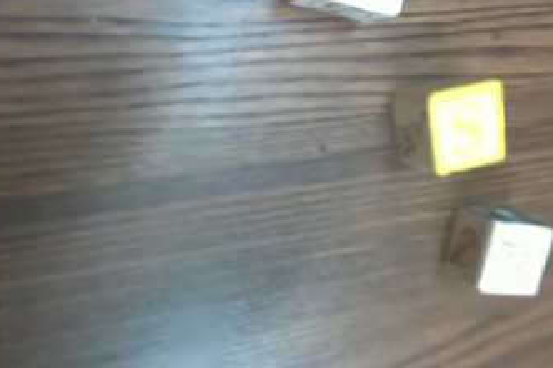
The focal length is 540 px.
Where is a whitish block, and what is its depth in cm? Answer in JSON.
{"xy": [502, 243], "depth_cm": 21.7}
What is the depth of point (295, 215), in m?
0.215
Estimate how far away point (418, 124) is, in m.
0.197
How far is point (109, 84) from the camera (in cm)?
17.8
